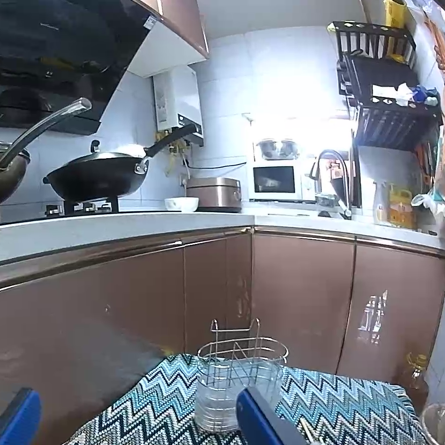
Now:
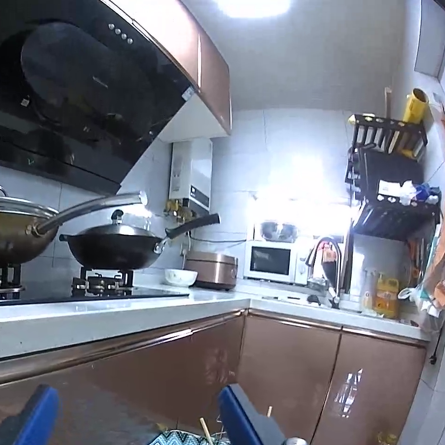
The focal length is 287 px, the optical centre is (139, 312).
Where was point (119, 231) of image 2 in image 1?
[96, 157]
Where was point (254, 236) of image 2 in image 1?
[255, 158]
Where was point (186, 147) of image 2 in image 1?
[166, 78]
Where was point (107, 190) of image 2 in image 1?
[86, 129]
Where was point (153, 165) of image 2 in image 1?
[136, 102]
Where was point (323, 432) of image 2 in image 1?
[348, 359]
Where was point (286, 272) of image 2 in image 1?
[292, 190]
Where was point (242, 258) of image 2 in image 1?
[245, 181]
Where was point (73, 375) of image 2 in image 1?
[37, 289]
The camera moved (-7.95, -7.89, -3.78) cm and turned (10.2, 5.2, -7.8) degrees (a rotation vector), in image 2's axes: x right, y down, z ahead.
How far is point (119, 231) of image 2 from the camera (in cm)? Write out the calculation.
In image 1: (96, 157)
Lens distortion: too large to triangulate
Estimated depth ≈ 78.9 cm
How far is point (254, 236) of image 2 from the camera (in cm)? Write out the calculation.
In image 1: (255, 158)
Lens distortion: too large to triangulate
Estimated depth ≈ 168.8 cm
